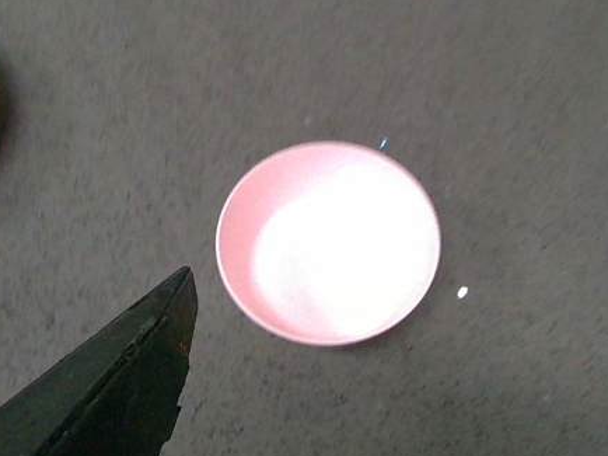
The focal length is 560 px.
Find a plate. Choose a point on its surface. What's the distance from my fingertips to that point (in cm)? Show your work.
Where the fingertips would meet: pixel (411, 282), depth ~ 10.0 cm
Plate: pixel (328, 242), depth ~ 34.9 cm
Forward = object depth - fingertip depth = 34.9 - 10.0 = 24.9 cm
Right of the fingertips ~ -3.2 cm
Down from the fingertips ~ 3.1 cm
Total distance = sqrt(forward**2 + right**2 + down**2) = sqrt(24.9**2 + (-3.2)**2 + 3.1**2) = 25.3 cm
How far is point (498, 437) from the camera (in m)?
0.293
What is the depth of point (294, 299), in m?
0.324
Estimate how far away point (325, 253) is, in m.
0.344
